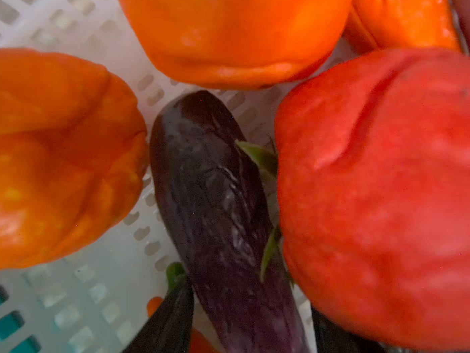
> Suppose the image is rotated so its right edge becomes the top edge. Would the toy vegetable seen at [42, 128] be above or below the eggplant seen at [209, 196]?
below
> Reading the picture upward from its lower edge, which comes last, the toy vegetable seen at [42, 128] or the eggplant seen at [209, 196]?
the toy vegetable
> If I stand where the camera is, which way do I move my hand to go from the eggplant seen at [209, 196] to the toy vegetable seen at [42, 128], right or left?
left
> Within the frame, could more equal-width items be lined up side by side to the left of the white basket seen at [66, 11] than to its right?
no
